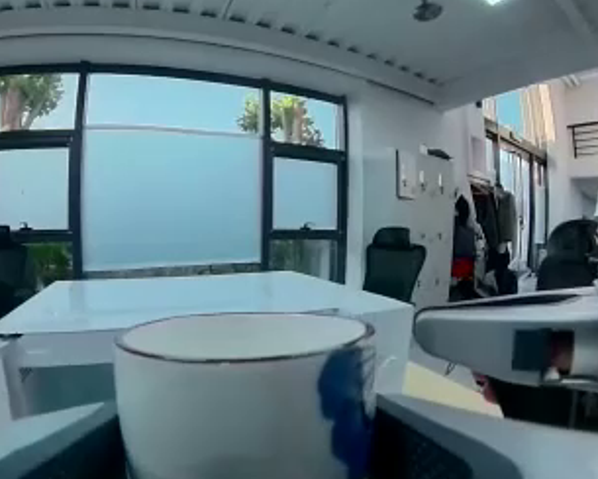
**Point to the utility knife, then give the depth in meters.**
not in view

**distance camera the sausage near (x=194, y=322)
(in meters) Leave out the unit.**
sausage not visible

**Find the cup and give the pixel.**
(x=248, y=450)

